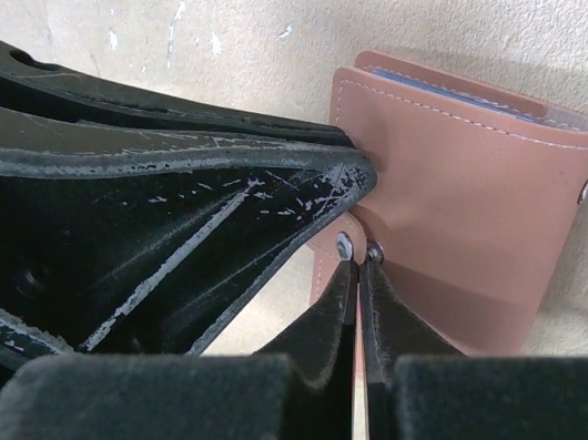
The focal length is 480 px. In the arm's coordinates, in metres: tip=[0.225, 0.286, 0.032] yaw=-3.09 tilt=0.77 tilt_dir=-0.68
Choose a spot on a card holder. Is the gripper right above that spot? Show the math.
Card holder: pixel (484, 156)
Spot straight below the gripper: (398, 242)
Offset right in the image: about 0.034 m
Offset up in the image: about 0.040 m
Image right, in the arm's axes = (cos(yaw), sin(yaw)) = (cos(-3.09), sin(-3.09)) = (-0.999, -0.052)
Image up, in the arm's axes = (-sin(yaw), cos(yaw)) = (0.052, -0.999)
Move = offset right * image right + offset up * image up = 0.034 * (-0.999, -0.052) + 0.040 * (0.052, -0.999) = (-0.032, -0.042) m
Goal = tip + move = (0.225, 0.286) + (-0.032, -0.042) = (0.193, 0.244) m
Length of the move = sqrt((-0.032)^2 + (-0.042)^2) = 0.053 m
Lined up (within 0.02 m)? 0.053 >= 0.02, so no
